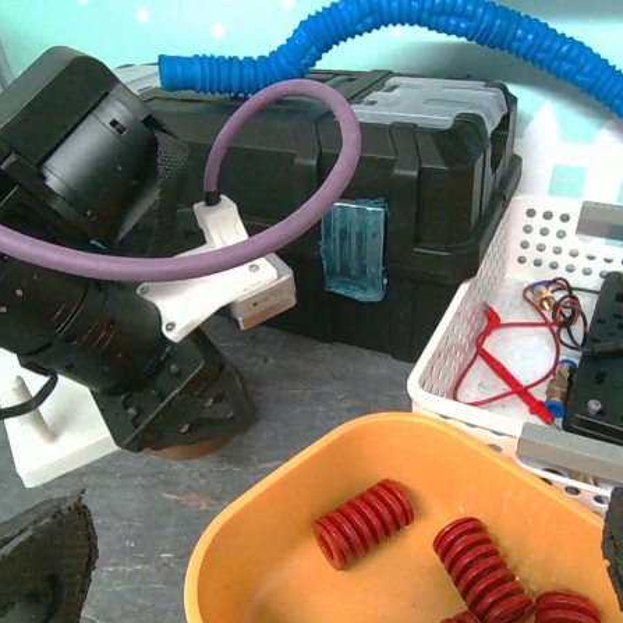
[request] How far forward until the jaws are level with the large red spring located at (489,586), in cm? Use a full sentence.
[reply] The remaining forward travel before the fingers are even with the large red spring located at (489,586) is 10.8 centimetres.
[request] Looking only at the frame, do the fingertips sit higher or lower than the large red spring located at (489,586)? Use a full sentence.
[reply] In the frame, the fingertips appear higher than the large red spring located at (489,586).
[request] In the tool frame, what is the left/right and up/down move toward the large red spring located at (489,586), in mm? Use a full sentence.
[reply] To line the gripper up with the large red spring located at (489,586) in its own frame, it should move 75 millimetres to the right and 155 millimetres down.
